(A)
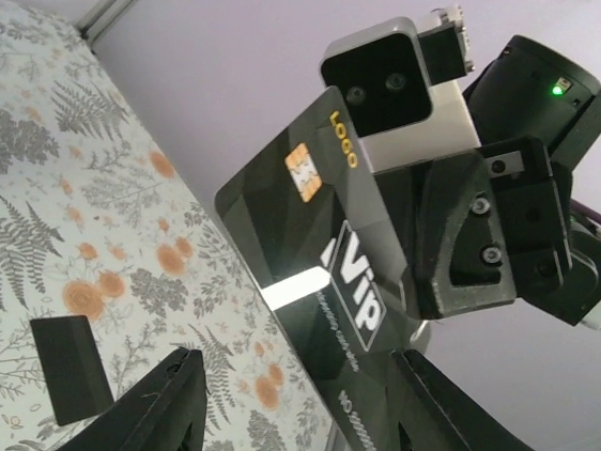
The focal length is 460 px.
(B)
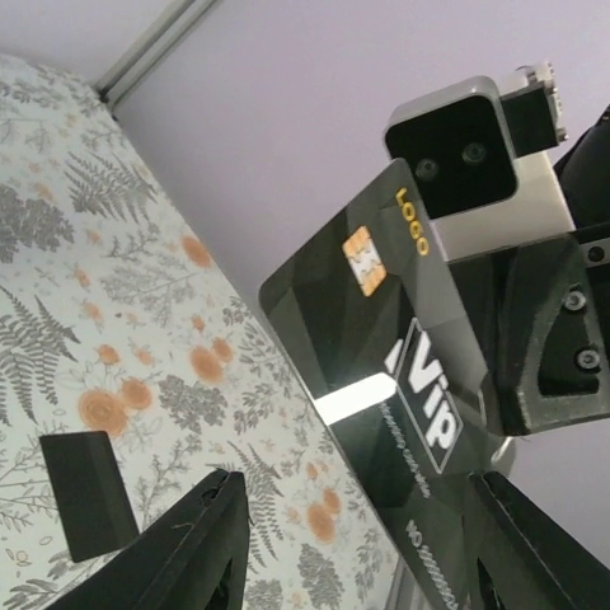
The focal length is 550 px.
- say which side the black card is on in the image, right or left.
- left
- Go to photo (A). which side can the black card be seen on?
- left
